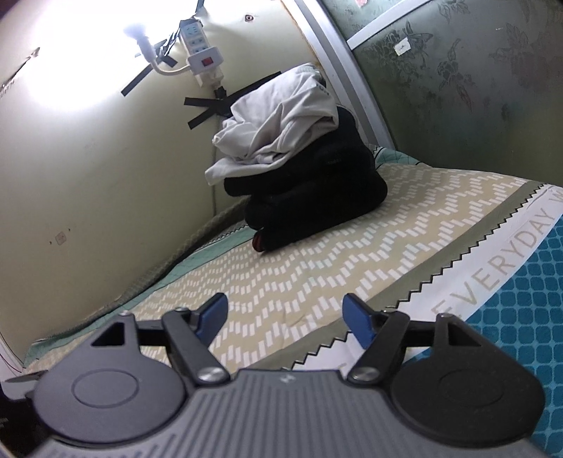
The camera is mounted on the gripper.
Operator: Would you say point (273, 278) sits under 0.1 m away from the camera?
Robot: Nope.
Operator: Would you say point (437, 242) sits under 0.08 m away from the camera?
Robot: Nope.
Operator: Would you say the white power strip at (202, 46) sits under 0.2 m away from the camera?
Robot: Nope.
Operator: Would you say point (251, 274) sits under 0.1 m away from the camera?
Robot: Nope.
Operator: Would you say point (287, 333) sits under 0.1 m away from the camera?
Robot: Nope.
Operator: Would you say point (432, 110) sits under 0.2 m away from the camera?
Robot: Nope.
